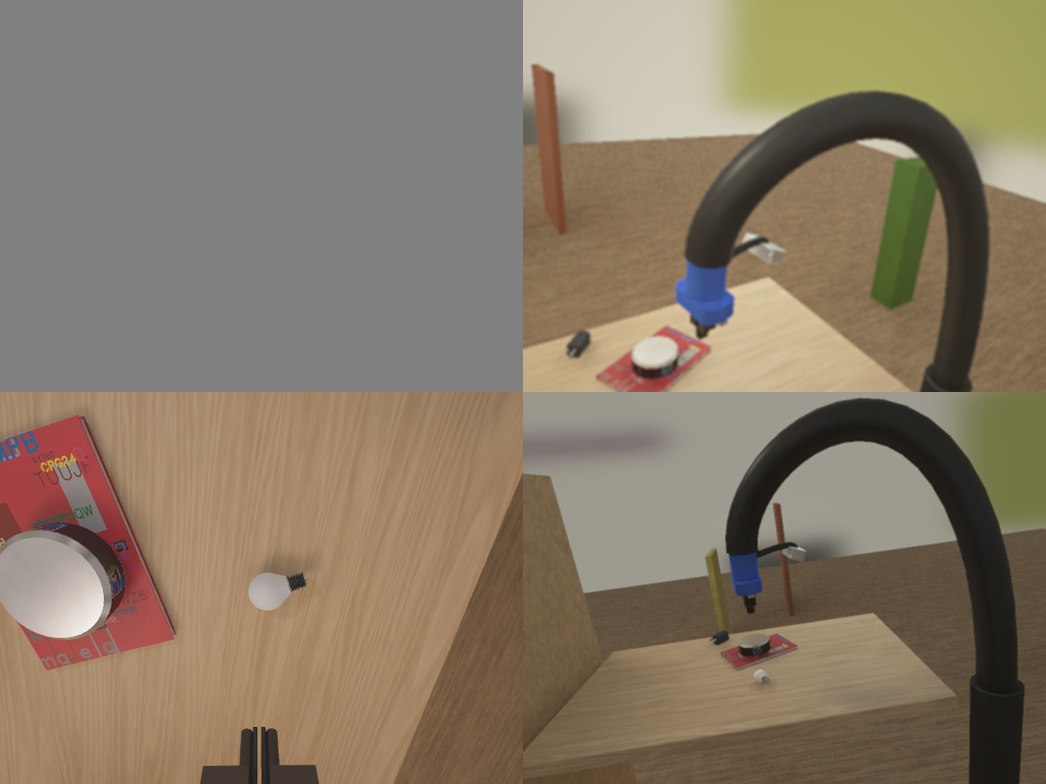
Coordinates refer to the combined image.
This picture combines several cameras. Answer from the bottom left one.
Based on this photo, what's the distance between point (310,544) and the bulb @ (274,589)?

Looks like 4.8 cm.

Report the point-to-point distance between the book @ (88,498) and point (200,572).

My estimate is 9.8 cm.

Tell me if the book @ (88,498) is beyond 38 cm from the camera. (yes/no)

no

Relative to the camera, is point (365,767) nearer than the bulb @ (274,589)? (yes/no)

no

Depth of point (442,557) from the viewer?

Maybe 28.4 cm.

